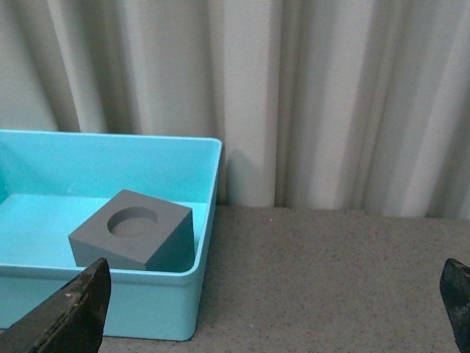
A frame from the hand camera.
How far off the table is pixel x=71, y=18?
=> 24.9 cm
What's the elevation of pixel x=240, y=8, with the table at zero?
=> 26.5 cm
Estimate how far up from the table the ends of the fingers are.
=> 26.5 cm
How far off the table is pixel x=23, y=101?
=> 14.7 cm
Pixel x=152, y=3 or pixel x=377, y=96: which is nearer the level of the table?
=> pixel x=377, y=96
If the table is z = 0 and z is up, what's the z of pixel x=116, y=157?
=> 7.3 cm
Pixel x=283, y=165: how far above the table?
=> 5.3 cm
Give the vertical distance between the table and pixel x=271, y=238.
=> 0.0 cm
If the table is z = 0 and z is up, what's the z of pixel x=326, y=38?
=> 23.1 cm
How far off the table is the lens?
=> 33.7 cm
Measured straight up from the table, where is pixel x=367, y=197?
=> 0.0 cm
